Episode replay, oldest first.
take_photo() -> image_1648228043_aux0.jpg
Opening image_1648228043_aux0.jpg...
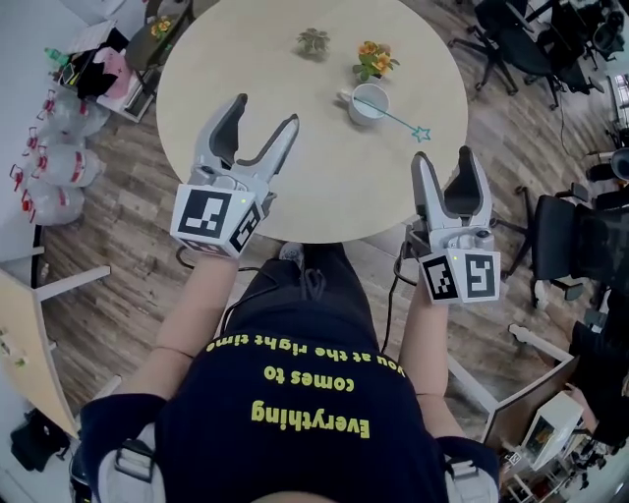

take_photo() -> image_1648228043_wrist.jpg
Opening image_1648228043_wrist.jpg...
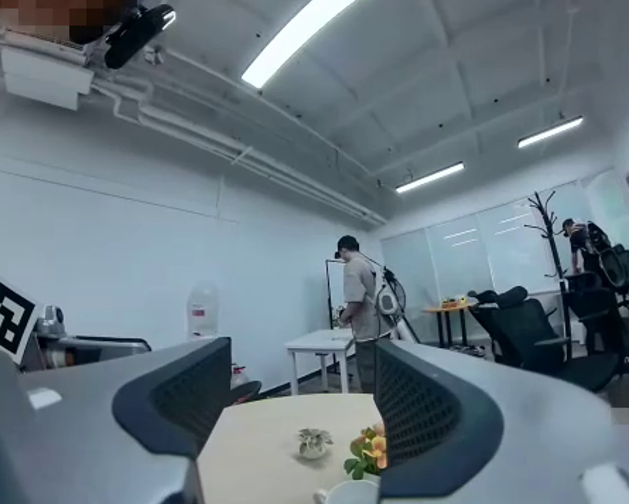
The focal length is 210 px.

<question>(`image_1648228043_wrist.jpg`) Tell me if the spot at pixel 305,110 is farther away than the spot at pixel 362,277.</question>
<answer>yes</answer>
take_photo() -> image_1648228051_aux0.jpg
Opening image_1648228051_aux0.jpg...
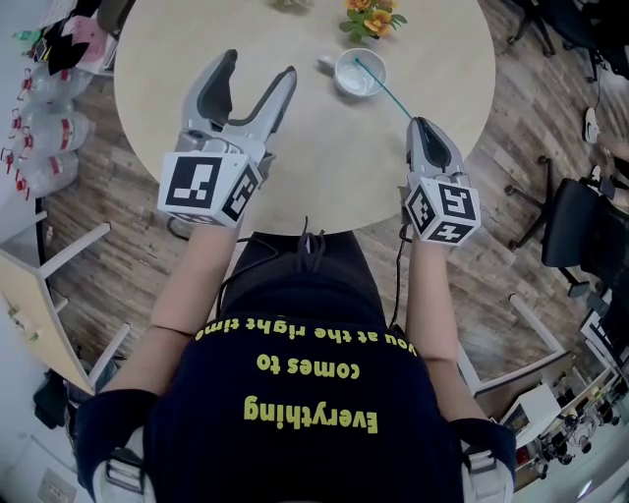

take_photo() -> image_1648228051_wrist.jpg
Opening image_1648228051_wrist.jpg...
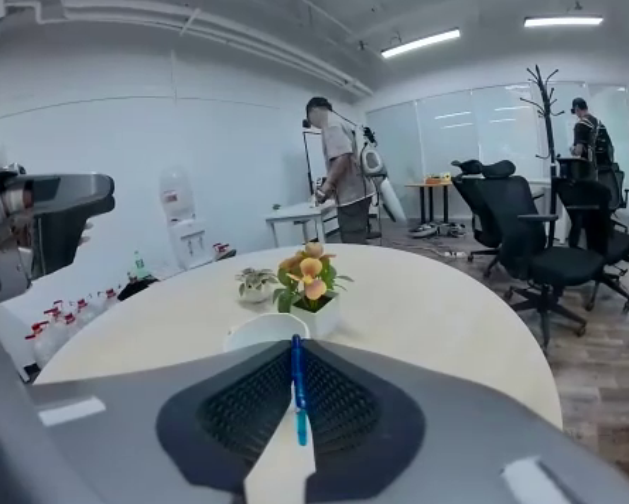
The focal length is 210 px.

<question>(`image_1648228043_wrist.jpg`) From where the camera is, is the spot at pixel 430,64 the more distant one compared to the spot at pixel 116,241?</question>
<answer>yes</answer>
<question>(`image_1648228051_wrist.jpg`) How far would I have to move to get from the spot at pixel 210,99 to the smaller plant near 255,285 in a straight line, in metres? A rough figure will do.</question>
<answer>approximately 2.5m</answer>
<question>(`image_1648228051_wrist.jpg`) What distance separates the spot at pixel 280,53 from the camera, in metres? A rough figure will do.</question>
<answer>approximately 2.0m</answer>
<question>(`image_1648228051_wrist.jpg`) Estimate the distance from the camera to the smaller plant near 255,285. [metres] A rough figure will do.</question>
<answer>approximately 0.4m</answer>
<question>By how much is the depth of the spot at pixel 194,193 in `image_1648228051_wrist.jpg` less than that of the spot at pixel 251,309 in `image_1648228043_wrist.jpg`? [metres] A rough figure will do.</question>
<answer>0.5m</answer>
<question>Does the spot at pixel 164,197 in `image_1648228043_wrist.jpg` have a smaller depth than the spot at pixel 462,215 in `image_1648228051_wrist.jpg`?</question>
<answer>yes</answer>
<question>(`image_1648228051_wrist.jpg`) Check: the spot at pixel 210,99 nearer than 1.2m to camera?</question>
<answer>no</answer>
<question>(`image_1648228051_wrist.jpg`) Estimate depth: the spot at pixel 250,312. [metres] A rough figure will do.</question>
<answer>approximately 0.5m</answer>
